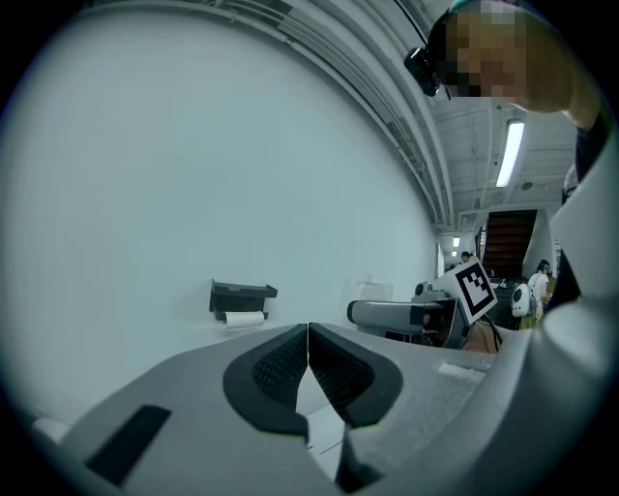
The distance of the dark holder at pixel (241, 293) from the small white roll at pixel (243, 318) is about 68 mm.
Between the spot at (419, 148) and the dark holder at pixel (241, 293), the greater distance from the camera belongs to the spot at (419, 148).
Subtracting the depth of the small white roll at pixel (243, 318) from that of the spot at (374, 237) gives 621 mm.
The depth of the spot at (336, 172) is 733 mm.
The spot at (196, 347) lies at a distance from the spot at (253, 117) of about 841 mm.
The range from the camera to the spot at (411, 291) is 1605 mm.
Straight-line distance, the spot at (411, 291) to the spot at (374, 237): 1237 mm.
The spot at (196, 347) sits 325 mm from the camera.
